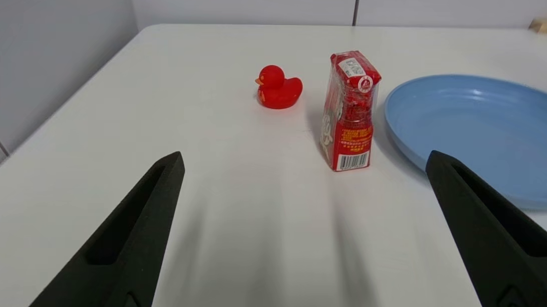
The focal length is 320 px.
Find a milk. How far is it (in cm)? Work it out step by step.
Position in the image: (350, 112)
Edges: (342, 170), (357, 50)
Size in pixels = sqrt((357 - 342)**2 + (170 - 50)**2) = 121 px
Physical size ~ 9.9 cm
Distance = focal length * physical size / size in pixels = 320 * 9.9 / 121 = 26.2 cm
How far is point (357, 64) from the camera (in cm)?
24.2
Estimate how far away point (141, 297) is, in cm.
8.0
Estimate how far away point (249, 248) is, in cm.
22.4
